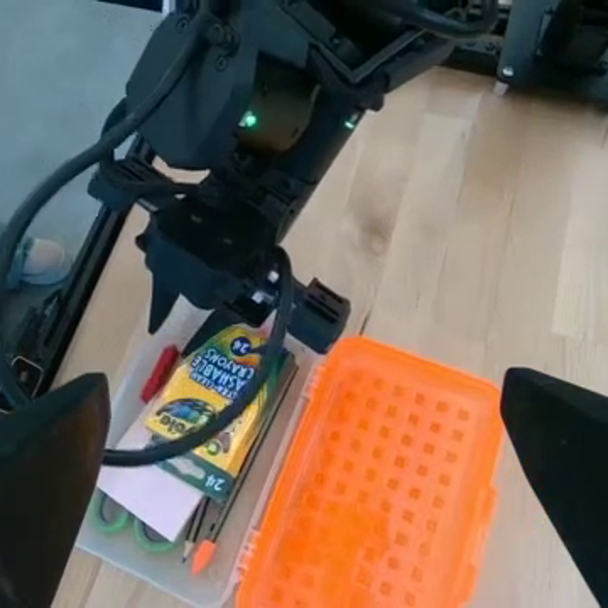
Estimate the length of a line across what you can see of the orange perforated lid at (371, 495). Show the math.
Actual size ~ 15.1 cm
Opposite edges: (284, 465), (483, 535)
Size in the image = sqrt((483 - 284)**2 + (535 - 465)**2) = 211 px
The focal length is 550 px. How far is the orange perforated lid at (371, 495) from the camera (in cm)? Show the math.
Depth = focal length * actual size / size in the image = 550 * 15.1 / 211 = 39.4 cm
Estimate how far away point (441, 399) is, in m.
0.426
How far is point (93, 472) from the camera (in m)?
0.101
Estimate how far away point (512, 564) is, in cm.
38.6
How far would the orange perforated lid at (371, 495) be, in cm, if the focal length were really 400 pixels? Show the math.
Depth = focal length * actual size / size in the image = 400 * 15.1 / 211 = 28.6 cm
